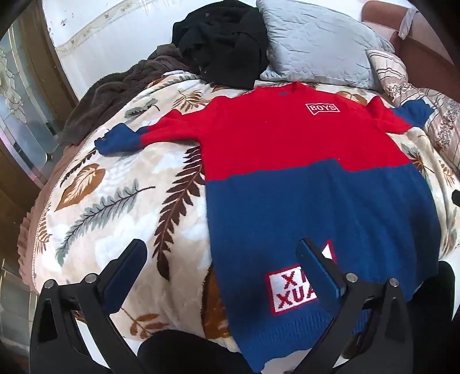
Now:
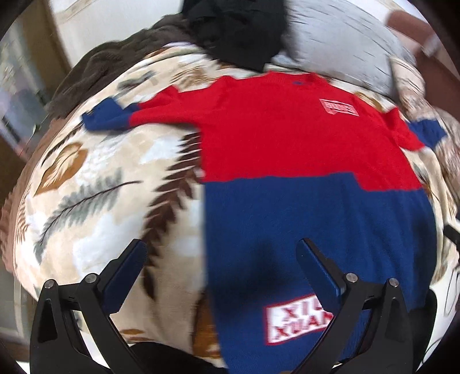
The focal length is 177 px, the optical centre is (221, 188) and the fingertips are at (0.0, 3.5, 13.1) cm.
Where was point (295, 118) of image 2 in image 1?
[282, 124]
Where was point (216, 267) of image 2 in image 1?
[220, 246]
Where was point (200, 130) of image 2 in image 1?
[201, 143]
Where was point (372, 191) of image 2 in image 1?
[356, 171]
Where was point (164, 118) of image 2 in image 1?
[170, 136]
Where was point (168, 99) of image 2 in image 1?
[172, 121]
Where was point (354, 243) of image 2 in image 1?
[344, 217]
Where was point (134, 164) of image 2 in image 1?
[149, 174]
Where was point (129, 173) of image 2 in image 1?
[145, 182]
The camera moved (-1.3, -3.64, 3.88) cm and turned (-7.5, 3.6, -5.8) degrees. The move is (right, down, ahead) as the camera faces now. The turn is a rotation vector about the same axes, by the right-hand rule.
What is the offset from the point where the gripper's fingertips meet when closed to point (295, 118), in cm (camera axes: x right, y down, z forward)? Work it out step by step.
Match in image 1: (282, 124)
Lens distortion: too large to triangulate
Estimated depth ≈ 25.8 cm
Right of the camera ≈ 12.3 cm
Down from the camera ≈ -11.4 cm
From the fingertips = (right, down, depth) - fingertips = (12.3, -11.4, 25.8) - (0.0, 3.5, 13.1) = (12.3, -14.9, 12.7) cm
Would the fingertips close on that exact spot? no
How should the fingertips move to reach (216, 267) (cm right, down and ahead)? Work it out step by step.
Match in image 1: (220, 246)
Lens distortion: too large to triangulate
Estimated depth ≈ 14.9 cm
Right of the camera ≈ -0.4 cm
Down from the camera ≈ 7.2 cm
From the fingertips = (right, down, depth) - fingertips = (-0.4, 7.2, 14.9) - (0.0, 3.5, 13.1) = (-0.4, 3.7, 1.8) cm
Would the fingertips close on that exact spot? no
